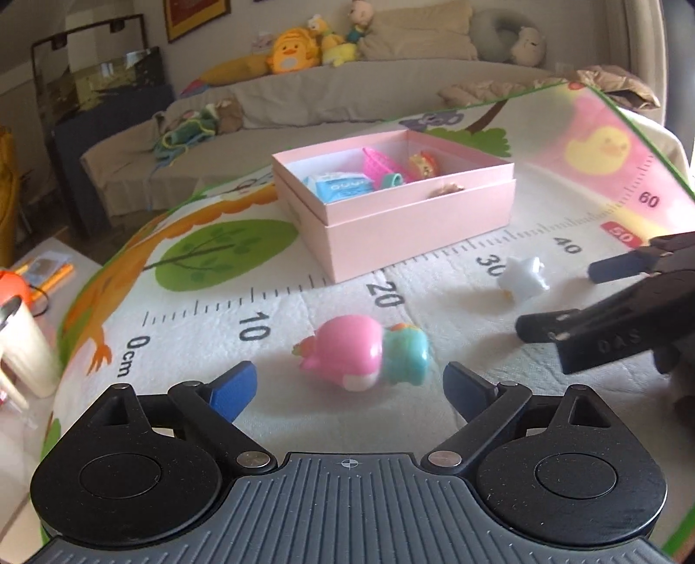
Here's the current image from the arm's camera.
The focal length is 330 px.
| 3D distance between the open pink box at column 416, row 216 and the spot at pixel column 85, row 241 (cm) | 233.3 |
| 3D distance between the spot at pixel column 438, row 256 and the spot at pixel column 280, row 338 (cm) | 15.2 |
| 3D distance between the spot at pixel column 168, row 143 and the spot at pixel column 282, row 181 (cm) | 133.5 |
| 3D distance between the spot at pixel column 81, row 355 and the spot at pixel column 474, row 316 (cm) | 34.0 |
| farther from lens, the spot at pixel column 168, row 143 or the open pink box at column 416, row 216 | spot at pixel column 168, row 143 |
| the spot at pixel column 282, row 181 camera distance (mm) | 330 |
